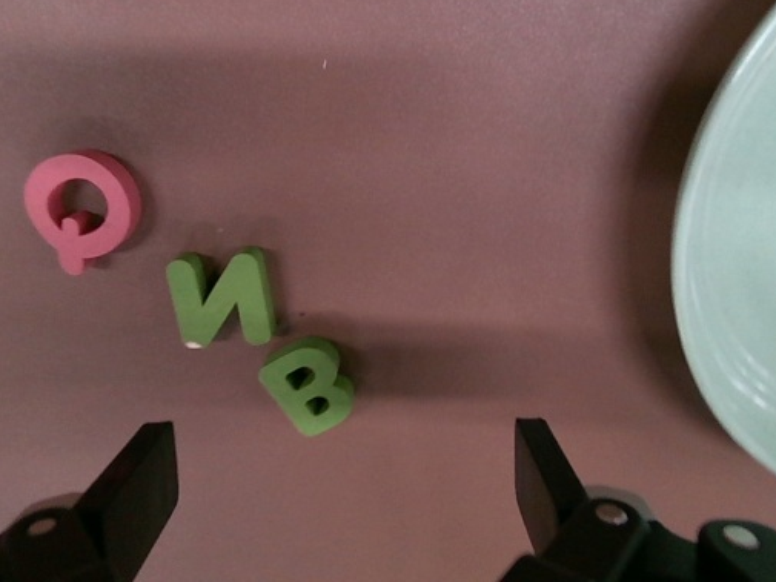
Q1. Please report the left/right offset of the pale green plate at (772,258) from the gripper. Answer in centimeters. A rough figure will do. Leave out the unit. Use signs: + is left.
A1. -13

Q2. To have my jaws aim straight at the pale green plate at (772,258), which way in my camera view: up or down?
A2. up

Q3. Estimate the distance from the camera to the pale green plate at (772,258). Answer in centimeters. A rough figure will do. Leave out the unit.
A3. 18

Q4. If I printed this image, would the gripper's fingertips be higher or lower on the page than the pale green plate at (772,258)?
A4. lower

